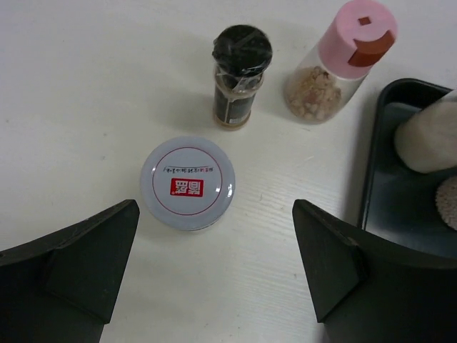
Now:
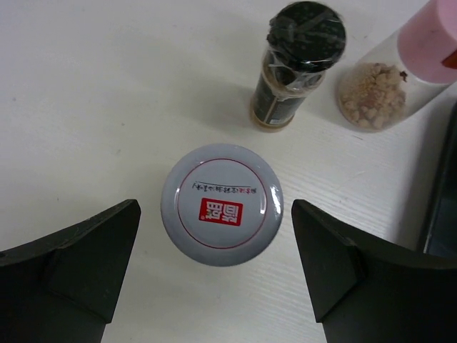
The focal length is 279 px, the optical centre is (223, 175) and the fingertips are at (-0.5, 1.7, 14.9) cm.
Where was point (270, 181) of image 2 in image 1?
[224, 161]
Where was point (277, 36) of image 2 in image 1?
[219, 52]
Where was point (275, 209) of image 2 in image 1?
[229, 182]
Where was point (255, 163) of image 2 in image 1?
[211, 149]
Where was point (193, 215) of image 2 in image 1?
[165, 191]
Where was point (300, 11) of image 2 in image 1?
[235, 32]
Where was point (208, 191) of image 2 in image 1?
[175, 173]
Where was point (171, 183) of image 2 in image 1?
[146, 169]
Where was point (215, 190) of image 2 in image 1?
[181, 171]
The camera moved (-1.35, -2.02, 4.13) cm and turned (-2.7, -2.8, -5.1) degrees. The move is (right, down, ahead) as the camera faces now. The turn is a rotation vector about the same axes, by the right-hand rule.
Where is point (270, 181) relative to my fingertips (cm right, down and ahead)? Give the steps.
Match in image 1: (224, 161)
Lens distortion: small
Corrected for the turn = (224, 161) rotated by (2.7, 2.8, 5.1) degrees = (239, 149)
Shift in y = 149 - 181 = -32 px
Pixels from centre = 149 - 175 = -26 px
Depth = (focal length * move down - pixels from centre * move ahead) / shift = (279 * (-2.02) - (-26) * 4.13) / (-32) = (-563.58 - (-107.38)) / (-32) = -456.2 / (-32) = 14.3 cm
Right of the camera = (x - centre x) * depth / focal length = (270 - 223) * 14.3 / 279 = 2.4 cm
Down from the camera = (y - centre y) * depth / focal length = (181 - 175) * 14.3 / 279 = 0.3 cm
Offset = (right, down, depth) - fingertips = (2.4, 0.3, 14.3) - (-0.5, 1.7, 14.9) = (2.9, -1.4, -0.6) cm
Between the fingers? maybe
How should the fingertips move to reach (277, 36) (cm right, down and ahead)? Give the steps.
Match in image 1: (219, 52)
Lens distortion: small
Corrected for the turn = (219, 52) rotated by (2.7, 2.8, 5.1) degrees = (244, 37)
Shift in x = 244 - 277 = -33 px
Pixels from centre = 244 - 223 = 21 px
Depth = (focal length * move right - pixels from centre * move ahead) / shift = (279 * (-1.35) - 21 * 4.13) / (-33) = (-376.65 - 86.73) / (-33) = -463.38 / (-33) = 14.0 cm
Right of the camera = (x - centre x) * depth / focal length = (277 - 223) * 14.0 / 279 = 2.7 cm
Down from the camera = (y - centre y) * depth / focal length = (36 - 175) * 14.0 / 279 = -7.0 cm
Offset = (right, down, depth) - fingertips = (2.7, -7.0, 14.0) - (-0.5, 1.7, 14.9) = (3.2, -8.7, -0.9) cm
Between the fingers? no
